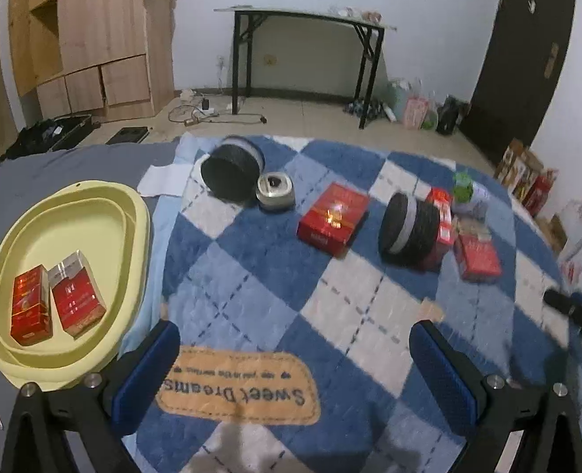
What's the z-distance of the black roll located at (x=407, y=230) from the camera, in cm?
25.7 cm
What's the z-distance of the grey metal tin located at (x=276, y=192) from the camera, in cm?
31.6 cm
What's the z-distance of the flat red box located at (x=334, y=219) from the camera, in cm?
29.8 cm
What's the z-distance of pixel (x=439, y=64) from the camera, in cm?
163.7 cm
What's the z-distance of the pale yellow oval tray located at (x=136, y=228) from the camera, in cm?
26.5 cm
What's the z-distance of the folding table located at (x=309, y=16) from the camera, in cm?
119.6 cm
